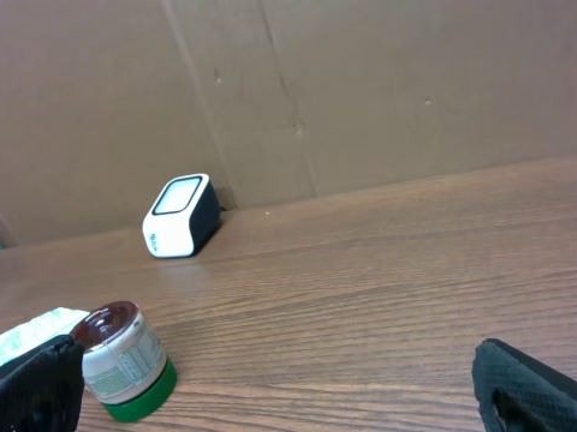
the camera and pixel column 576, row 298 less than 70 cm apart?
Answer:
Yes.
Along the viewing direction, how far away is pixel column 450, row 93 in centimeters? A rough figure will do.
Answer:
It's about 52 cm away.
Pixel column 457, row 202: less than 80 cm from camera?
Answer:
Yes.
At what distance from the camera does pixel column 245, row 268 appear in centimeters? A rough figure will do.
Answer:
It's about 51 cm away.
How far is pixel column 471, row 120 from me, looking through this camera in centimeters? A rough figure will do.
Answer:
Roughly 53 cm.
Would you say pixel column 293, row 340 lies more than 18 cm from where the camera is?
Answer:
Yes.
